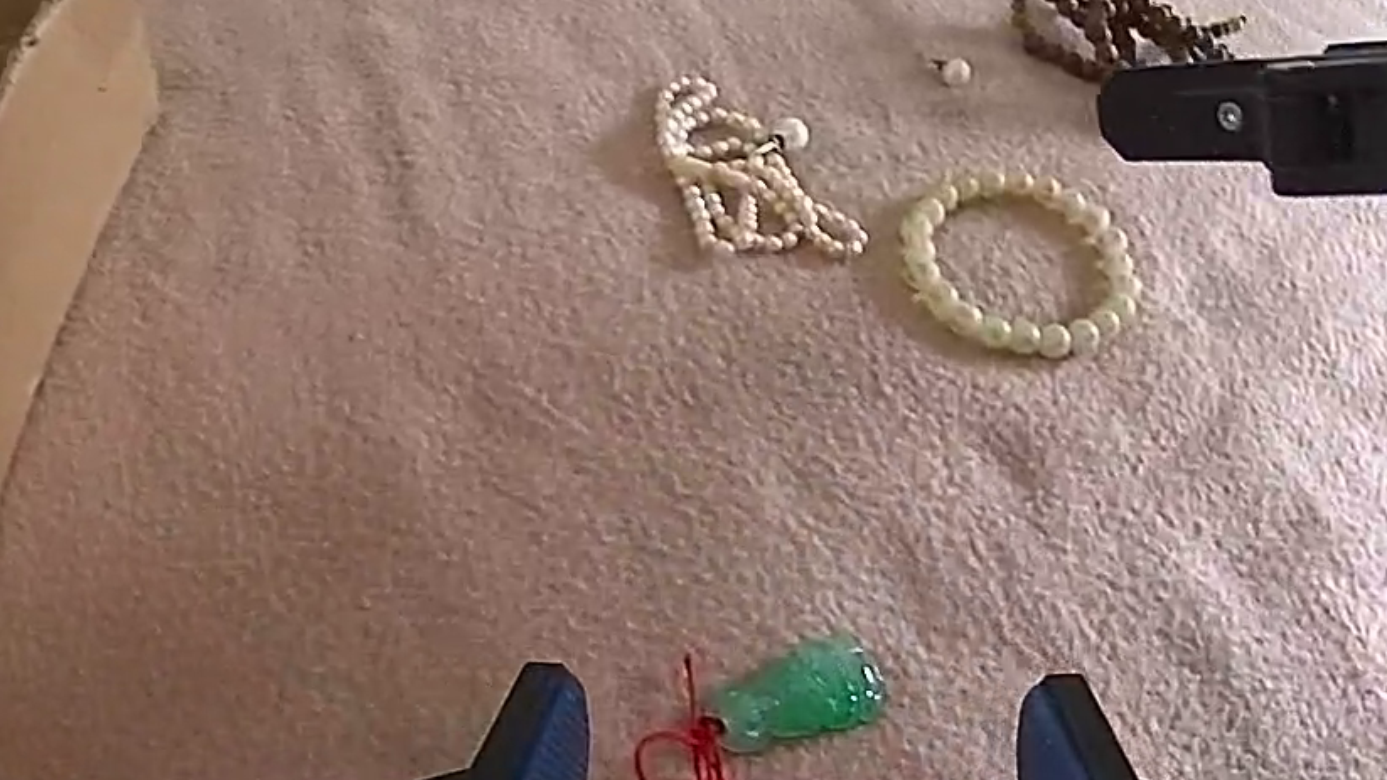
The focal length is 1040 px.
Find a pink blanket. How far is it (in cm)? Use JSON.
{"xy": [386, 312], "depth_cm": 20.9}
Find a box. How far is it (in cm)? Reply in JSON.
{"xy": [66, 177], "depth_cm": 18.0}
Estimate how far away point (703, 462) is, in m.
0.20
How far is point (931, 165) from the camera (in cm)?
26.5
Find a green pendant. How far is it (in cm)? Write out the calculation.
Position in the image: (803, 694)
Edges: (723, 738), (876, 662)
Size in pixels = √((876 − 723)² + (738 − 662)²) = 171 px
Real size ≈ 3.1 cm
Distance from the camera = focal length × real size ÷ size in pixels = 1040 × 3.1 ÷ 171 = 18.9 cm
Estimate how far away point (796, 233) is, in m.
0.24
